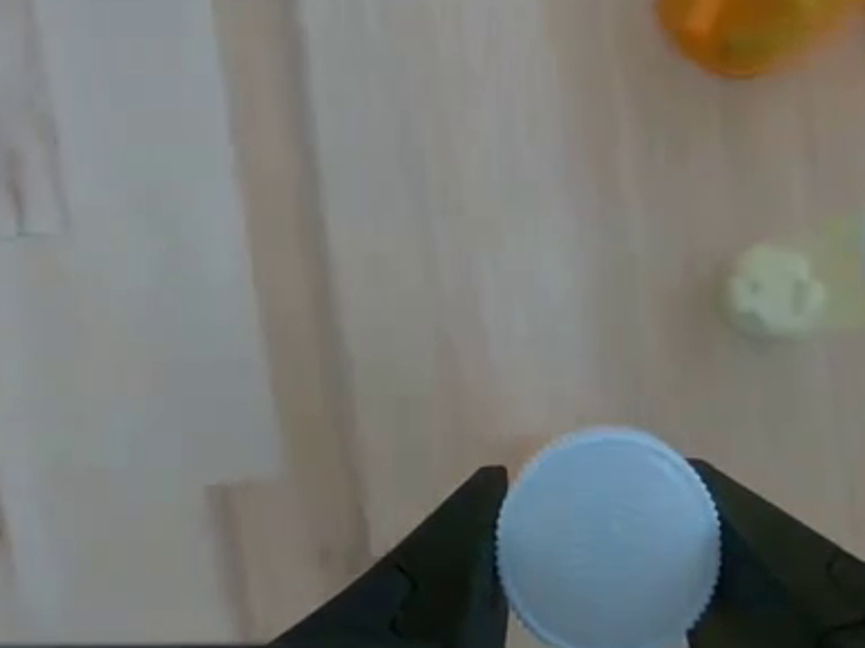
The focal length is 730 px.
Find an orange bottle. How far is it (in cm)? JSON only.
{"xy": [743, 14], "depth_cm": 14.2}
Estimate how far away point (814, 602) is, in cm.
6.4
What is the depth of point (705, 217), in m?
0.161
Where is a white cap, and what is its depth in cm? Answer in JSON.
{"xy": [609, 528], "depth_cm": 8.5}
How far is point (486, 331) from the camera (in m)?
0.154
